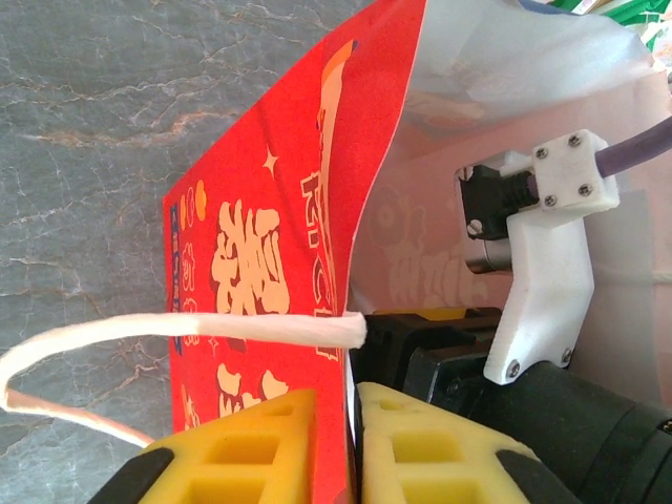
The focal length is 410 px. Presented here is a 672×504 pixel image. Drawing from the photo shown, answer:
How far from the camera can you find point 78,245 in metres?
0.270

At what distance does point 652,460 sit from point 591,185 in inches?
2.83

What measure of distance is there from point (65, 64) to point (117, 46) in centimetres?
3.8

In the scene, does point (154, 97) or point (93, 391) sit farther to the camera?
point (154, 97)

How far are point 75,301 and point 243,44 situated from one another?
9.71 inches

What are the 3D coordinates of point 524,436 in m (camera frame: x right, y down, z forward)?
(0.057, 0.054, 0.121)

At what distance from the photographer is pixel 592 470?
10.8cm

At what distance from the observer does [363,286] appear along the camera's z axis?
0.293 m

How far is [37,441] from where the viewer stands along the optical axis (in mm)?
248

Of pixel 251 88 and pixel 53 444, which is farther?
pixel 251 88

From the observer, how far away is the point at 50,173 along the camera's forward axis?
0.265 metres

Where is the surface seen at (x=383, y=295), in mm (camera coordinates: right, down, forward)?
(35, 29, 277)

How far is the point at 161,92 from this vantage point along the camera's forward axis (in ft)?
1.019

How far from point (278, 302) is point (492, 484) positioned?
0.268 feet

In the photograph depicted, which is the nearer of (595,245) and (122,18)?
(595,245)

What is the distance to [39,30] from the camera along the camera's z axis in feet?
0.885

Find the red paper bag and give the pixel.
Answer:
[253,242]

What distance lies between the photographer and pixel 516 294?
12.6 cm
